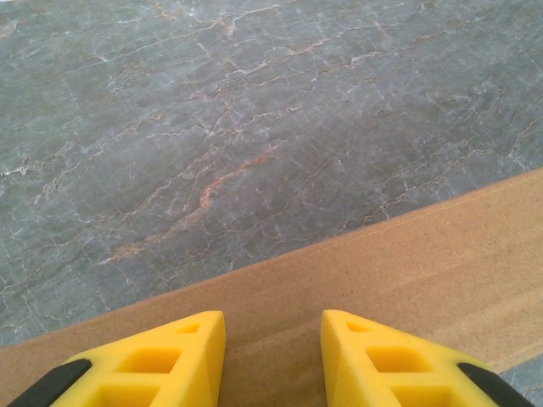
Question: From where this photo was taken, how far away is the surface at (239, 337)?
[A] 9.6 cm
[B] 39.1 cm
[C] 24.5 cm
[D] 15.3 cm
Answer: A

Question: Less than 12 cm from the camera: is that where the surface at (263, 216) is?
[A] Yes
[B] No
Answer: B

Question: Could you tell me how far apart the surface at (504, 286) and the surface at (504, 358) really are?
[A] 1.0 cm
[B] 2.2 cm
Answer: B

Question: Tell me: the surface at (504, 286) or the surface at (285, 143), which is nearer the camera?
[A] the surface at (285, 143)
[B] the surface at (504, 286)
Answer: B

